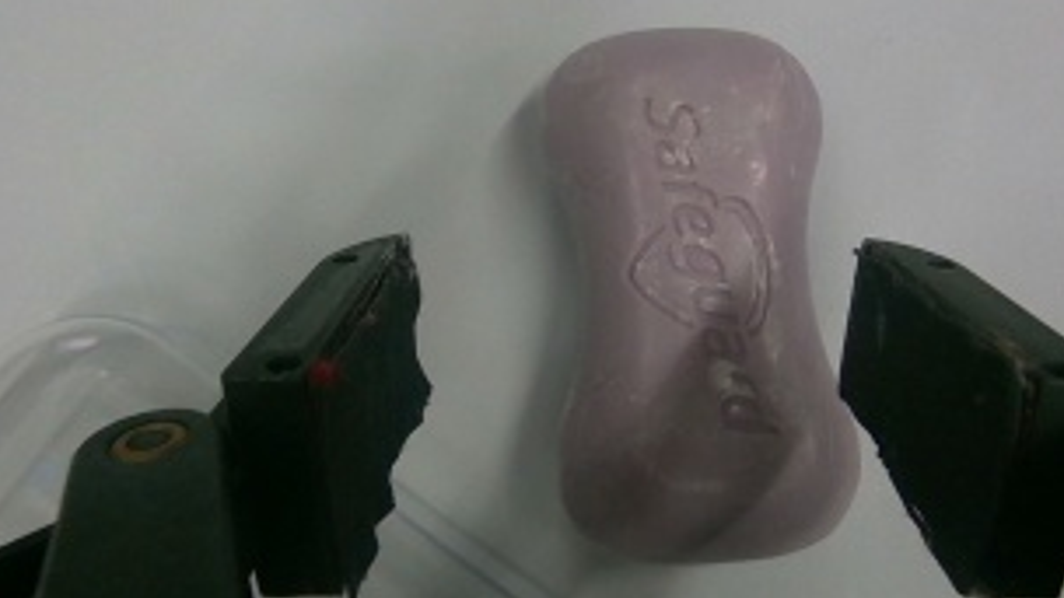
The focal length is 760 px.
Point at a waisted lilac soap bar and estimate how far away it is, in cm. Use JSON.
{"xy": [708, 438], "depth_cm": 11.9}
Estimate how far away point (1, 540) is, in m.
0.145
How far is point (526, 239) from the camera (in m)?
0.156
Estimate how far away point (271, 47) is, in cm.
16.2
